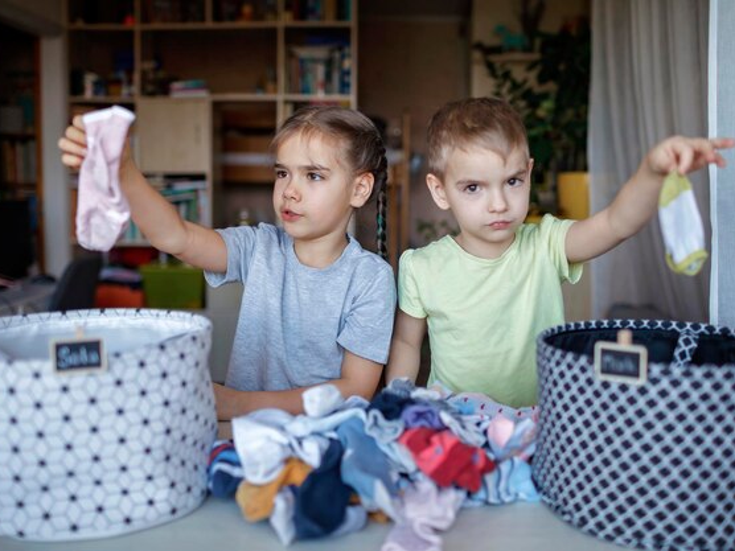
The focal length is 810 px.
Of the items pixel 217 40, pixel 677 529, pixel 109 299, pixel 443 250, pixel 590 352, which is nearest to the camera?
pixel 677 529

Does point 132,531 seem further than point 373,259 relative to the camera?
No

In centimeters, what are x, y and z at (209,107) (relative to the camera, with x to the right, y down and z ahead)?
(-103, -110, 528)

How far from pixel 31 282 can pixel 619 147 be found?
3.14m

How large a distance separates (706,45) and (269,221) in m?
4.10

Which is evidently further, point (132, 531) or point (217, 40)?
point (217, 40)

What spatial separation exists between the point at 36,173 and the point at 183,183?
3.05 ft

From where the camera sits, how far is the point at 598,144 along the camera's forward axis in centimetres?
337

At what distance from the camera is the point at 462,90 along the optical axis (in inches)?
253

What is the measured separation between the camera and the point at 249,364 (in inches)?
50.9

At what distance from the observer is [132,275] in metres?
5.06

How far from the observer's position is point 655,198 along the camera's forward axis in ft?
3.15

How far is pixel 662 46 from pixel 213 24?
3415 millimetres

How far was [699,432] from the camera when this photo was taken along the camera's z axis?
0.73 m

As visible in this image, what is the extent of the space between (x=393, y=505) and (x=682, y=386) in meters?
0.29

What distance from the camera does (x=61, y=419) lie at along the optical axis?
0.75 m

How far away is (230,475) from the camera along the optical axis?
0.86 meters

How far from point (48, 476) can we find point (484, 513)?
1.44ft

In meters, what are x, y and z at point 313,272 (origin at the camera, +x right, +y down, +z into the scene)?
(-0.09, 0.00, 1.28)

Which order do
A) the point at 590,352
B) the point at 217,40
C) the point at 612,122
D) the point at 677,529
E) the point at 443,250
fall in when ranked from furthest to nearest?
the point at 217,40
the point at 612,122
the point at 443,250
the point at 590,352
the point at 677,529

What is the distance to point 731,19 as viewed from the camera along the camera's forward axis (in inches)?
43.0

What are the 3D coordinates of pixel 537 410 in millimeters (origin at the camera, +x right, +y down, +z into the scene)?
(218, 173, 1032)
